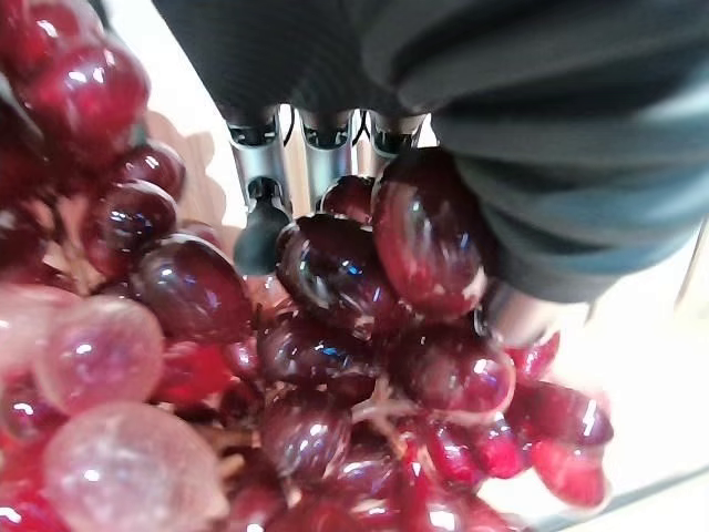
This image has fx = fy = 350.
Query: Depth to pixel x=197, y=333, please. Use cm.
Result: 7.8 centimetres
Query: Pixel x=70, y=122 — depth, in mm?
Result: 84 millimetres
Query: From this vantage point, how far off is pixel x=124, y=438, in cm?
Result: 6.3 centimetres
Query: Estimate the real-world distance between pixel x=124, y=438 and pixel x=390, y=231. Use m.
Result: 0.061 metres
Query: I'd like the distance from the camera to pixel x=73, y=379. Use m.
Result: 0.064 metres
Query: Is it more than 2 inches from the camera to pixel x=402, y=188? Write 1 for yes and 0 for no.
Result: 1
